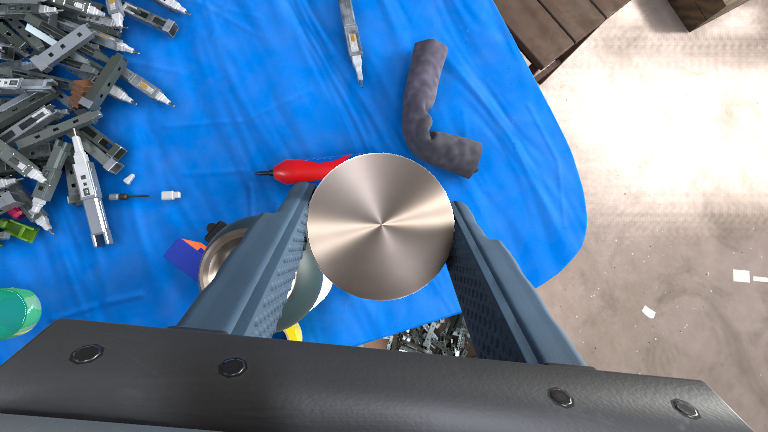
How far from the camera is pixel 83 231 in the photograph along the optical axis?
19.36 inches

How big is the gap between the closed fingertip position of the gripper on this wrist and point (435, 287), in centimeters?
33.1

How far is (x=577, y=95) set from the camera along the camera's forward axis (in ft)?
4.59

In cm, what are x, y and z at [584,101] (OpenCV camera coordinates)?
(70.4, -40.2, 139.9)

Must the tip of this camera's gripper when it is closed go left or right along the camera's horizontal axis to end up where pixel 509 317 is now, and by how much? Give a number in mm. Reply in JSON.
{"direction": "right", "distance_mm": 38}

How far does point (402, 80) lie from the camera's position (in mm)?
557

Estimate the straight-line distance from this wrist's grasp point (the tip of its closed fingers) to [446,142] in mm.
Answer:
313

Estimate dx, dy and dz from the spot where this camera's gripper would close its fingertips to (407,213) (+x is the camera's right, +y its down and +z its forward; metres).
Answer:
(0.013, 0.000, -0.028)

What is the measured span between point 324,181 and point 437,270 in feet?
0.21

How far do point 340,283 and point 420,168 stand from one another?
0.208 ft

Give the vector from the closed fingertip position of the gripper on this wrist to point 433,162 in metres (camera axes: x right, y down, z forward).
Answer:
(0.067, -0.068, 0.308)

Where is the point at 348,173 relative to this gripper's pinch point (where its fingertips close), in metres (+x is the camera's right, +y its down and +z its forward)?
(-0.014, -0.018, -0.028)

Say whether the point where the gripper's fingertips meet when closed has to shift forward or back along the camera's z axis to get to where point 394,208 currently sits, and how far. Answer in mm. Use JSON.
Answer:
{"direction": "back", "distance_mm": 28}

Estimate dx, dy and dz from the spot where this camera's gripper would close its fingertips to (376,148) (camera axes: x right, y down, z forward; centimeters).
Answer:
(-0.8, -9.0, 33.1)

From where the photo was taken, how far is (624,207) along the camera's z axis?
1352 mm

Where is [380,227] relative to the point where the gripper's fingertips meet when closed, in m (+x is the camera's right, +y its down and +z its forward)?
(0.001, 0.006, -0.030)

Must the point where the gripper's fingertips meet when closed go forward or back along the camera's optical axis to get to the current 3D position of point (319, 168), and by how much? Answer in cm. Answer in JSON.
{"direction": "forward", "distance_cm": 28.9}

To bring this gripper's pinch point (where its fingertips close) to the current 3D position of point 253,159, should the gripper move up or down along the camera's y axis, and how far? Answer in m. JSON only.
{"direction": "up", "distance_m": 0.073}

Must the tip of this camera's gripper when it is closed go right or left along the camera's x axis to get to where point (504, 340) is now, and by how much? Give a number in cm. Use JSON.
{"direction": "right", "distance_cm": 3.6}

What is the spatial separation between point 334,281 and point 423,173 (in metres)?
0.06
